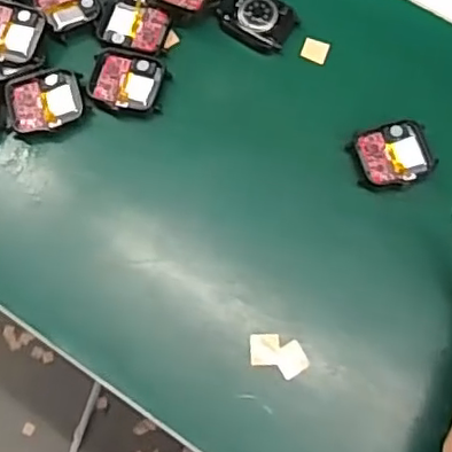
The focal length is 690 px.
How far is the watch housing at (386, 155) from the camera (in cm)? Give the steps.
Opposite edges: (356, 168), (428, 144)
True size: about 4.5 cm
Size in pixels = sqrt((428 - 356)^2 + (168 - 144)^2) = 76 px
Distance = focal length * true size / size in pixels = 690 * 4.5 / 76 = 40.9 cm
